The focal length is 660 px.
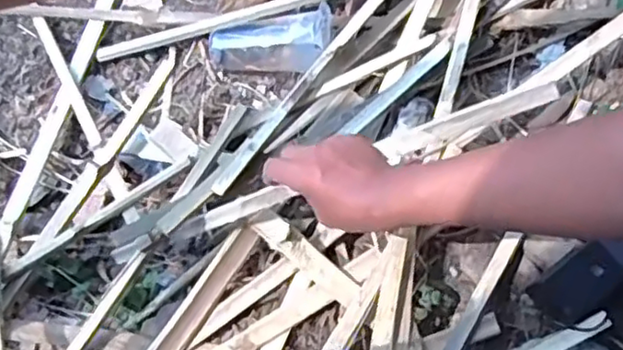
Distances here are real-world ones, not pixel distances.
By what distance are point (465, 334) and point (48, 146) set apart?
55.3cm

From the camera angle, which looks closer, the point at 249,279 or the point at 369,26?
the point at 249,279

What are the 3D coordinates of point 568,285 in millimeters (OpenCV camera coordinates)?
(269, 116, 704)

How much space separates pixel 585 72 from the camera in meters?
0.86

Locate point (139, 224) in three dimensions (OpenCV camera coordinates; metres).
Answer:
(-0.191, 0.054, 0.732)

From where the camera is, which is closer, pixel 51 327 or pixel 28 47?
pixel 51 327

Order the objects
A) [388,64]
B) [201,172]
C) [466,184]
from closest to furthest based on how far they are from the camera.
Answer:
[466,184] < [201,172] < [388,64]

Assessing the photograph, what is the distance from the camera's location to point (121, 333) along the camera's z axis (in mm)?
761

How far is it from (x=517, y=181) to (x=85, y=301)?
1.744 feet

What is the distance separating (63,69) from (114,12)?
0.352 feet

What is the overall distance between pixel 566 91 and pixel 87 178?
1.994 ft

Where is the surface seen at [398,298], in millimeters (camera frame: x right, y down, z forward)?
(93, 132, 711)

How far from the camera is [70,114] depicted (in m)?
0.84

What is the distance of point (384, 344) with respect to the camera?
704 mm

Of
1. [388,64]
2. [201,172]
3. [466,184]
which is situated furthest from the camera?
[388,64]

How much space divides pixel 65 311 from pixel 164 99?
11.28 inches

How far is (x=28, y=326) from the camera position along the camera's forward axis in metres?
0.77

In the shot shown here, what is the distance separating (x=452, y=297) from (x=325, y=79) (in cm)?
29.7

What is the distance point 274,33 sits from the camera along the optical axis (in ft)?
2.79

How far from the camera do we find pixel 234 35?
2.827 ft

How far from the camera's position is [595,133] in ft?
1.47

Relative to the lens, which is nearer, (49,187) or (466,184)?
(466,184)

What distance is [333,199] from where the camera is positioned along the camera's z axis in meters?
0.60
